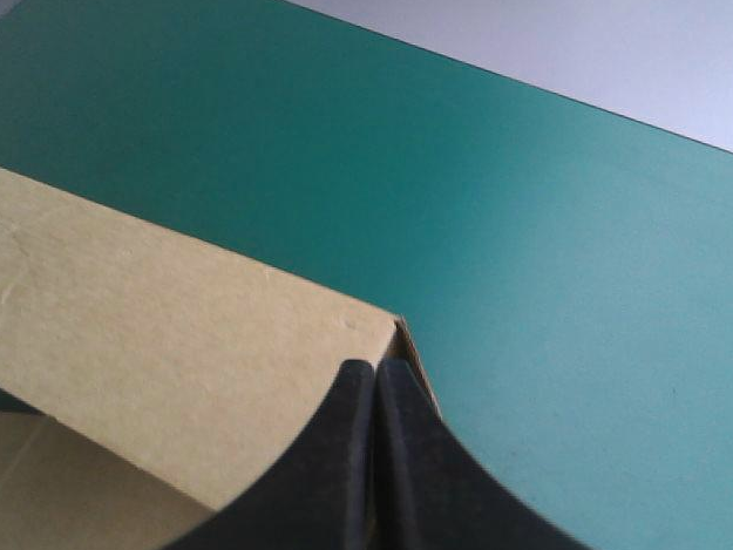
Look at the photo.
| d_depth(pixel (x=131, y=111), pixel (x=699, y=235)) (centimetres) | 15.9 |
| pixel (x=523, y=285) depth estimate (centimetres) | 46.1 |
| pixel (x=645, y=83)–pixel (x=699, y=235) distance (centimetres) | 17.0 |
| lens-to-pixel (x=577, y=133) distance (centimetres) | 52.5 |
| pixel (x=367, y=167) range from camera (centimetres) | 53.9 |
